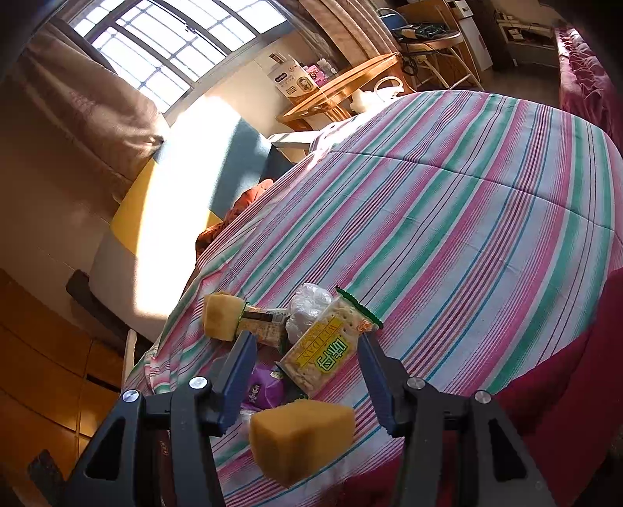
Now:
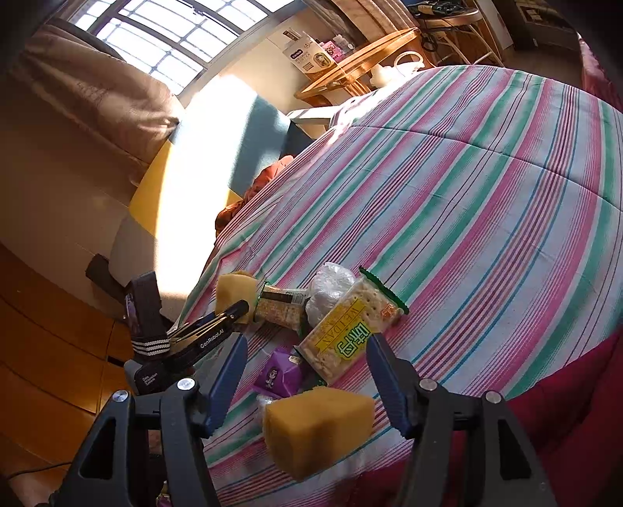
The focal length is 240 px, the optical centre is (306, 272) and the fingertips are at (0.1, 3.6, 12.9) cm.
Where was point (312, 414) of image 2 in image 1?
[297, 422]
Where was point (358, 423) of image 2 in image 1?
[341, 431]
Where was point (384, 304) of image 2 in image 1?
[359, 320]
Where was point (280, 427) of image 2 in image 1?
[267, 436]
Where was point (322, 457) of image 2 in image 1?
[307, 463]
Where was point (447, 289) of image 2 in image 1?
[419, 304]
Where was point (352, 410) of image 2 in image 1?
[334, 418]
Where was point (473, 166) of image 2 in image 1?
[445, 189]
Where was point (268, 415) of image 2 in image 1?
[255, 426]
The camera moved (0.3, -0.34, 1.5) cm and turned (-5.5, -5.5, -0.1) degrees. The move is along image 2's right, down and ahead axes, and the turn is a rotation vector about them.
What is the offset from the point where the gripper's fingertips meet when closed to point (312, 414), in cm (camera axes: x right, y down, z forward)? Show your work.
Same point in image 1: (297, 422)
Lens distortion: too large to triangulate
Depth ≈ 13.7 cm
Right of the camera ≈ 0.4 cm
Down from the camera ≈ 9.2 cm
Offset = (right, down, depth) - fingertips = (0.4, 9.2, 13.7) - (0.1, 3.6, 12.9) = (0.3, 5.6, 0.8) cm
Is that point where the fingertips would close? no
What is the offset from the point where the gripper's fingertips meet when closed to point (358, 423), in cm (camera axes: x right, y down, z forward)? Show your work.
Same point in image 1: (341, 431)
Lens distortion: too large to triangulate
Depth ≈ 14.5 cm
Right of the camera ≈ 3.8 cm
Down from the camera ≈ 10.8 cm
Offset = (right, down, depth) - fingertips = (3.8, 10.8, 14.5) - (0.1, 3.6, 12.9) = (3.7, 7.2, 1.6) cm
Is that point where the fingertips would close? no
